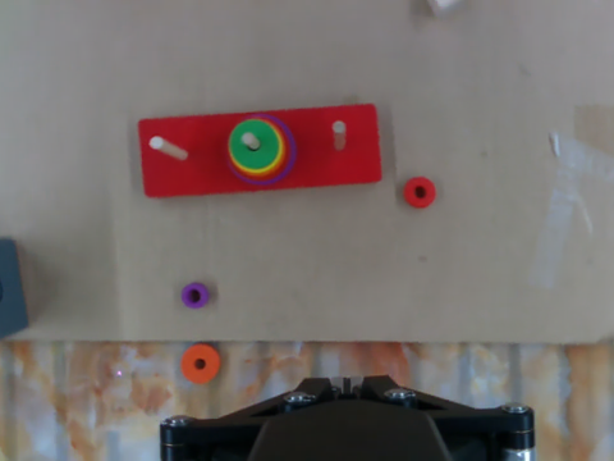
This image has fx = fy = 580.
Q: What is the depth value of point (x=351, y=319)?
A: 25.5 cm
B: 14.4 cm
C: 45.2 cm
A: C
Q: Can you estimate how far point (x=88, y=236) is from point (x=79, y=77)?
A: 6.5 cm
B: 12.2 cm
A: B
Q: Quick one: depth of point (x=88, y=236)?
A: 46.0 cm
B: 70.6 cm
A: A
